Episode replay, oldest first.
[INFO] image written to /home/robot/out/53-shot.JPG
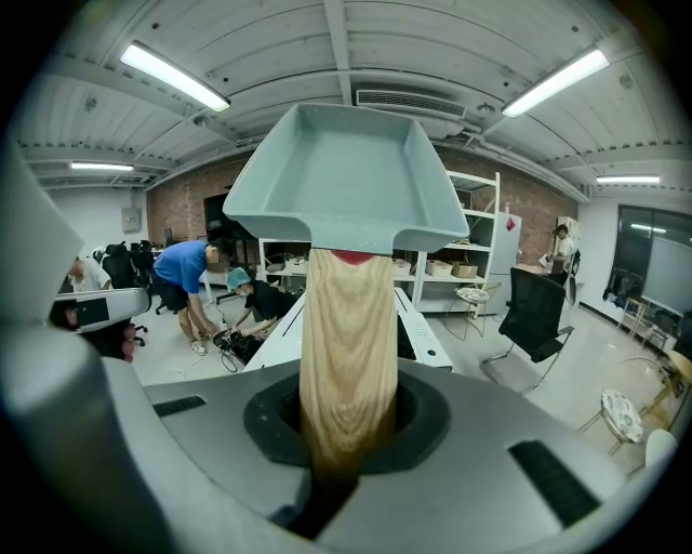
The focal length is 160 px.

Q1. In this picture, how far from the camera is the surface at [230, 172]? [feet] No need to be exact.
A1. 8 ft

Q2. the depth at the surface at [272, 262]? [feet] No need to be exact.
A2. 8 ft

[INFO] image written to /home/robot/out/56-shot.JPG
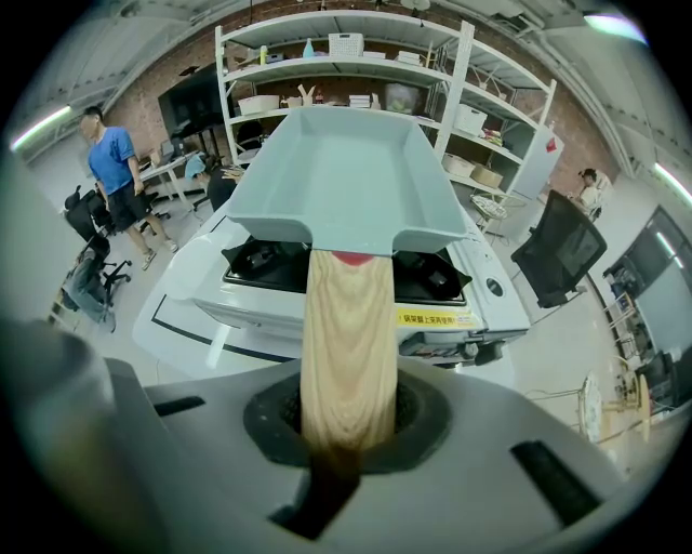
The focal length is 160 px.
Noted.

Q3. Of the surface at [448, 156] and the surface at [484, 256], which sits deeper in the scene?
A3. the surface at [448, 156]

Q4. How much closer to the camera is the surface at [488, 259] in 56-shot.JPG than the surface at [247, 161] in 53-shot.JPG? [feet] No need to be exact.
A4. 7 ft

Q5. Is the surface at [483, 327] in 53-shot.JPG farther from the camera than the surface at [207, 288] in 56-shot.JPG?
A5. yes

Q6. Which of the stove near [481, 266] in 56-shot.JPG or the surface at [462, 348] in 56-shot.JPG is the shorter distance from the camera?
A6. the surface at [462, 348] in 56-shot.JPG

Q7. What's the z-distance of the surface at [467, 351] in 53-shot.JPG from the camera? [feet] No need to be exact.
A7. 5 ft

